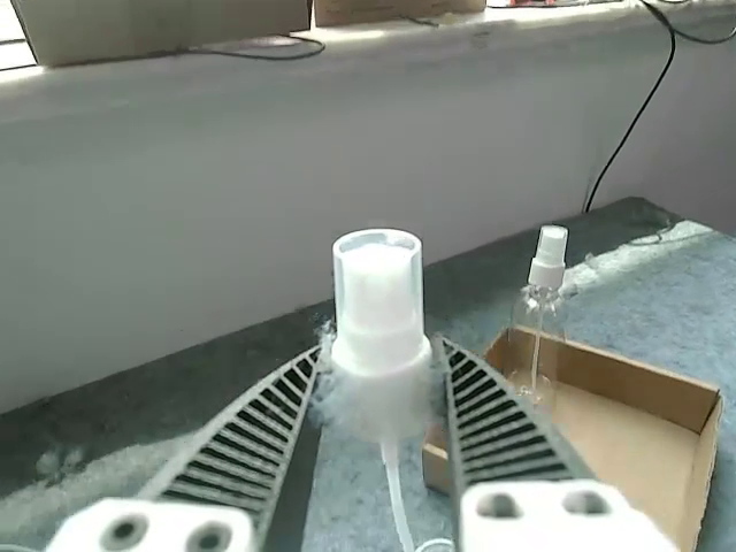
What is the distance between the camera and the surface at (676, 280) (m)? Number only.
0.547

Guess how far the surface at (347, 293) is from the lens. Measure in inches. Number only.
4.5

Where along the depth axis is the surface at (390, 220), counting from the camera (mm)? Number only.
549

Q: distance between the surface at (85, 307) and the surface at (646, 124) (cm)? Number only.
67.7

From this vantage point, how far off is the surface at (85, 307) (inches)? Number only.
17.1

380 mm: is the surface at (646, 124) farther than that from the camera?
Yes.

